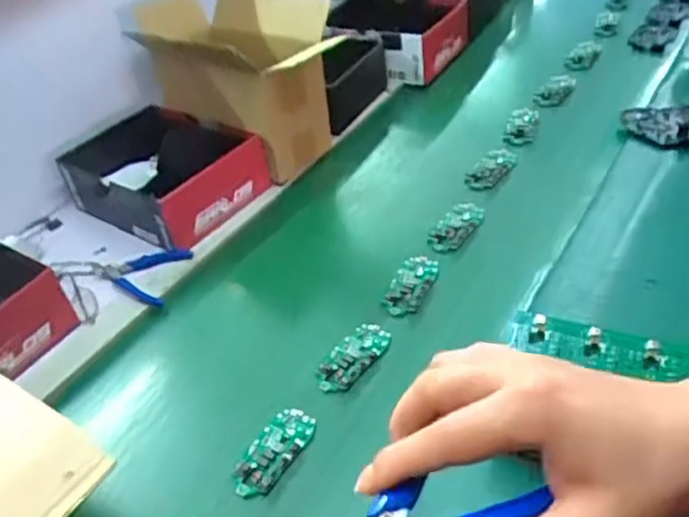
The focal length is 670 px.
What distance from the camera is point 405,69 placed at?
1.026 meters

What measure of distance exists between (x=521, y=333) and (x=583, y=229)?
245mm

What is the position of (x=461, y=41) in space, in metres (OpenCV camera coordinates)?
(0.180, -0.333, 1.023)

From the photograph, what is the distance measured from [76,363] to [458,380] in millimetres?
582

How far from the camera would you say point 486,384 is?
274mm

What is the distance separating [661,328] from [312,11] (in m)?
0.586

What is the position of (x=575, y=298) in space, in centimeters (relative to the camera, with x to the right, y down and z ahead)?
(26.8, 4.7, 77.7)

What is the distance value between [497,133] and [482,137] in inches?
1.08

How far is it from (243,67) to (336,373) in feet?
1.227

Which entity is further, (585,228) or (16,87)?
(16,87)

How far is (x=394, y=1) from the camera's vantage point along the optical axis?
3.562 ft

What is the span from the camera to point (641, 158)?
905mm

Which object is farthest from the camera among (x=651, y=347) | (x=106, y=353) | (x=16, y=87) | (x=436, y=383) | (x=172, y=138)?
(x=16, y=87)

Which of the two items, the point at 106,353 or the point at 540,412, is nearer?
the point at 540,412

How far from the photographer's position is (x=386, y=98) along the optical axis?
1006 mm

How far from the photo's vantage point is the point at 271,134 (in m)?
0.868

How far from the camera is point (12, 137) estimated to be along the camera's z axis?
1088 mm

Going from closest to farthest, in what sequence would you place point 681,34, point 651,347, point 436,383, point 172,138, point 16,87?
1. point 436,383
2. point 651,347
3. point 172,138
4. point 16,87
5. point 681,34

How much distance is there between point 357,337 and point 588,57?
0.672 m

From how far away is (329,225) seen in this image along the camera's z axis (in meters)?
0.966

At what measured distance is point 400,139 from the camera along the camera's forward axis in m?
0.938

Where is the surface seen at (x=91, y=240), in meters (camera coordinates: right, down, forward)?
(-0.332, -0.024, 0.876)
